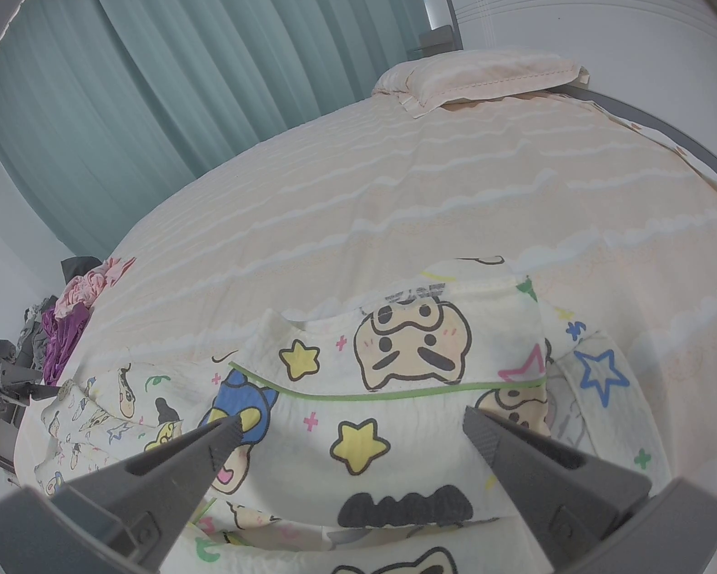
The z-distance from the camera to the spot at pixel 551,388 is 8.0 centimeters.
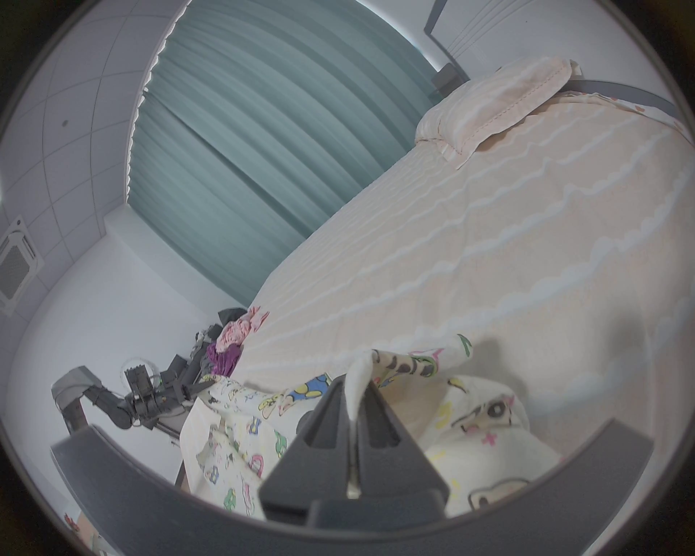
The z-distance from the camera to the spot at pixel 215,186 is 140.3 centimeters.
